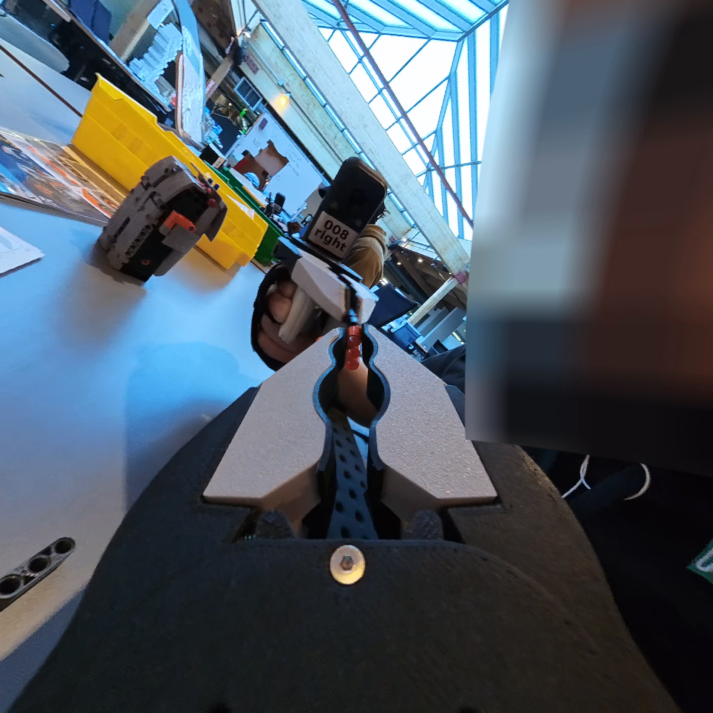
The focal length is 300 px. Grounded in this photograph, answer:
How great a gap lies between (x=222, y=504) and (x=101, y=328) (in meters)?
0.224

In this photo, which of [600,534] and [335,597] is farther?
[600,534]

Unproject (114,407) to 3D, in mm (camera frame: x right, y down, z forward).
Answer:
(-144, 30, 178)

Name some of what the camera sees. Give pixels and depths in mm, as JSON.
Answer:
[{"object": "yellow bin", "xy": [116, 131], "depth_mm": 440}, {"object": "black holed beam", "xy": [35, 563], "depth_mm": 105}, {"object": "grey table", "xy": [116, 366], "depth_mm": 200}, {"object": "small black pin", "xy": [350, 317], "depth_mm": 159}]

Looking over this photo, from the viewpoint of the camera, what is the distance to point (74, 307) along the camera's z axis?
21.2cm

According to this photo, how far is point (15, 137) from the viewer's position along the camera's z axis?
1.060ft

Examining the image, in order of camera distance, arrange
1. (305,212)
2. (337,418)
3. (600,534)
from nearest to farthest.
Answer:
1. (600,534)
2. (337,418)
3. (305,212)

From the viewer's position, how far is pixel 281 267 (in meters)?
0.223

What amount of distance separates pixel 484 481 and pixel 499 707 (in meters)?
0.036

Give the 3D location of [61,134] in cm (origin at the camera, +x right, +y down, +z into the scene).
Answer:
(-43.4, -32.6, 44.0)

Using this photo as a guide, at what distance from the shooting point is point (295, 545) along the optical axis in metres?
0.053

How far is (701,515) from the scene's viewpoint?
0.621ft

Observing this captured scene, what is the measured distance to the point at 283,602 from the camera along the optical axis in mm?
46

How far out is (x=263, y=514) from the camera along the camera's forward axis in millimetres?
62

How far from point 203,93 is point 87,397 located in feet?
5.354

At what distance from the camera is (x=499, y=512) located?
0.061m

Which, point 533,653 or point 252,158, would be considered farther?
point 252,158

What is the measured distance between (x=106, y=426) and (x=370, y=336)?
15.7 cm
